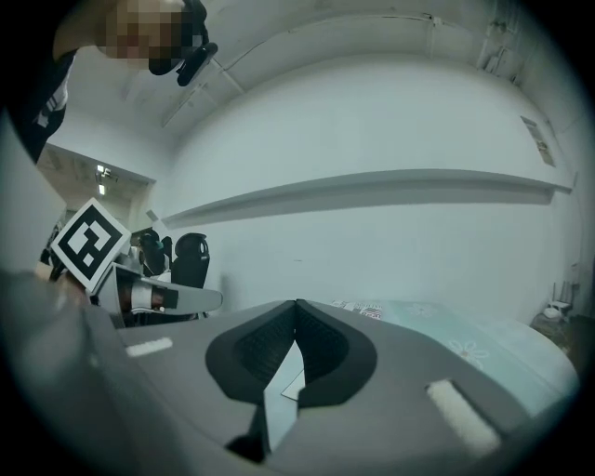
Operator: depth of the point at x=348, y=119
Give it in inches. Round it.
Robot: 30 in
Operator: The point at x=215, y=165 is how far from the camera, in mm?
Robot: 1228 mm
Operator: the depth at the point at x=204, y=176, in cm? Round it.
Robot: 128 cm
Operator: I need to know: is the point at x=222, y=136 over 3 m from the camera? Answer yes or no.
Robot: No
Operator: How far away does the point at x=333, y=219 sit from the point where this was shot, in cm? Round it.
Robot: 90 cm
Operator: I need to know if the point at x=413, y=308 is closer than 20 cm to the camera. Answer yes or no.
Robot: No
